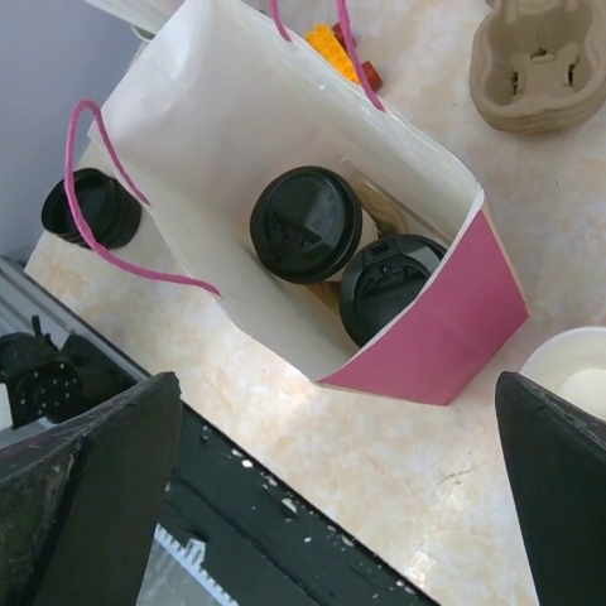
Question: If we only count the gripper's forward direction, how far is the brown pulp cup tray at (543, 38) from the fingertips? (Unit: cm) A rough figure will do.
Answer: 38 centimetres

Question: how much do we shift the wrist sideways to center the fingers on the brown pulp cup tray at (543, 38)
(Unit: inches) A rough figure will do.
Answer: 7 inches to the right

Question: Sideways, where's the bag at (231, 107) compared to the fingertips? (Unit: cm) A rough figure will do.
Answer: 8 centimetres to the left

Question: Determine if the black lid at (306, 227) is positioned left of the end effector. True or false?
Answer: True

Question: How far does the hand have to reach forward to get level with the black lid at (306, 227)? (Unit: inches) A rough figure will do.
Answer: 9 inches

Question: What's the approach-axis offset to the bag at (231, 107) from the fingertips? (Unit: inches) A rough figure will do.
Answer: 10 inches

